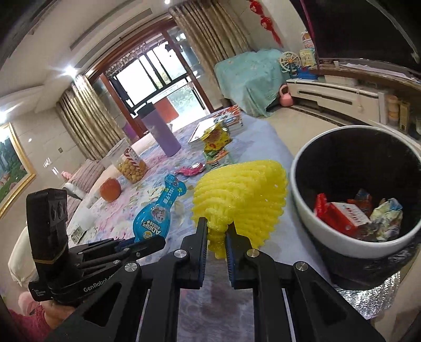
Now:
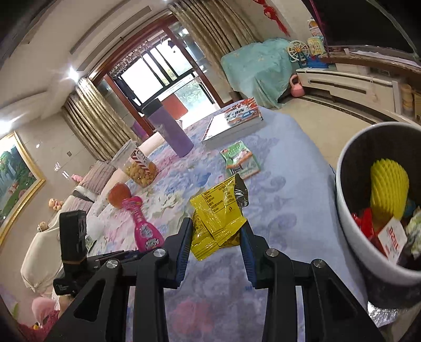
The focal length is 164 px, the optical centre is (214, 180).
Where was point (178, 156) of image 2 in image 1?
[167, 156]
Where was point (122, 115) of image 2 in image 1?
[114, 116]
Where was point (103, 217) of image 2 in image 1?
[93, 210]
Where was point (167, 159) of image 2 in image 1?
[156, 158]
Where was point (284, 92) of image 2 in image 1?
[273, 101]
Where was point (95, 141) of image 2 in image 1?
[87, 139]
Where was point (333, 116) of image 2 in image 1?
[319, 125]
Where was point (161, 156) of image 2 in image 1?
[151, 155]
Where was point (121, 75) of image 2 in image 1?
[116, 75]
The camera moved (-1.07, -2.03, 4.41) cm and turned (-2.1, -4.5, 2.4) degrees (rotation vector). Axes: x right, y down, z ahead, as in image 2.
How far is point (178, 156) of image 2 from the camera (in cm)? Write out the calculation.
Same point in image 1: (167, 156)
Lens distortion: small
With the camera's turn undone = (167, 156) rotated by (2.1, 4.5, -2.4) degrees = (179, 152)
Shift in y = 152 − 156 = -4 px, too small to triangulate
Depth ≈ 45.2 cm
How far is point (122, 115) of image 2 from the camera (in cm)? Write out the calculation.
Same point in image 1: (114, 116)
Lens distortion: too large to triangulate
Depth ≈ 212.2 cm
